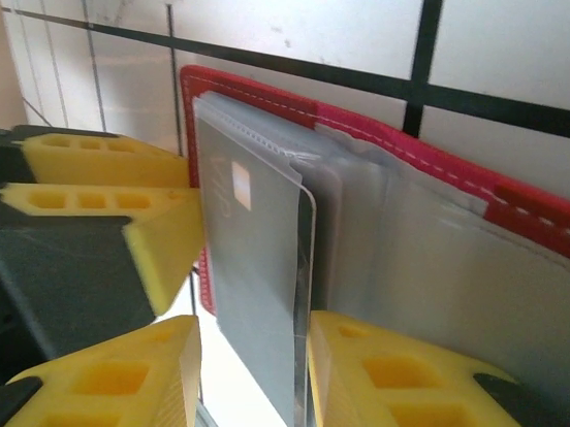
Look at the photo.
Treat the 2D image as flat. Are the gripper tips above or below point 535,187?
The gripper tips appear below point 535,187 in the 2D image.
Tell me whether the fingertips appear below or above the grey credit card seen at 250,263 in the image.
The fingertips appear below the grey credit card seen at 250,263 in the image.
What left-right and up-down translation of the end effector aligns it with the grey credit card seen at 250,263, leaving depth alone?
The in-plane displacement between the gripper axis and the grey credit card seen at 250,263 amounts to 0.0cm left and 0.1cm up.
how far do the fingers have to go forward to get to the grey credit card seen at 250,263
Along where the gripper points, the separation between its tips and the grey credit card seen at 250,263 is 2.5cm.
